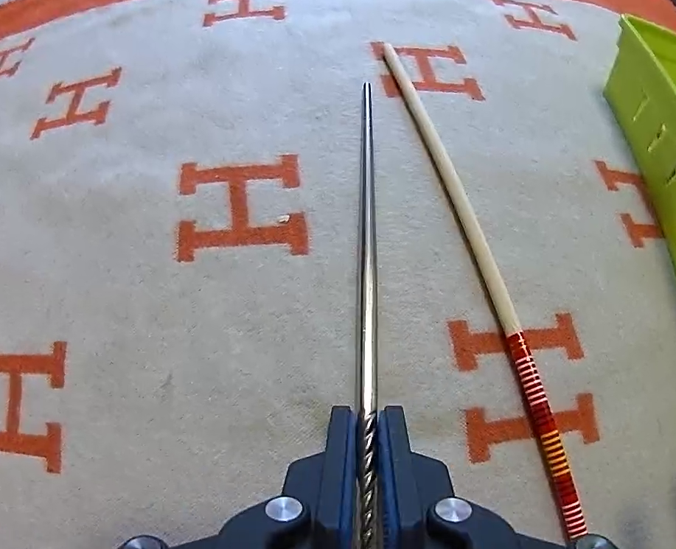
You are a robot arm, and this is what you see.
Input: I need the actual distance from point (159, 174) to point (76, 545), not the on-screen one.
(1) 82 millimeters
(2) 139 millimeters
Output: 2
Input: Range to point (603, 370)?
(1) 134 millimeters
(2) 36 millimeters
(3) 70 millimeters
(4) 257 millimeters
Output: 1
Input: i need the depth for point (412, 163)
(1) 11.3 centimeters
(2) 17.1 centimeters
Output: 2
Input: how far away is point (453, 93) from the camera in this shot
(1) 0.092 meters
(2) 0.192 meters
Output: 2
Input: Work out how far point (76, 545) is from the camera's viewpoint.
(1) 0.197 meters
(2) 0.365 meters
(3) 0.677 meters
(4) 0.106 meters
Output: 4
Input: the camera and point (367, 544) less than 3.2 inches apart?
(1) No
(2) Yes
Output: 1
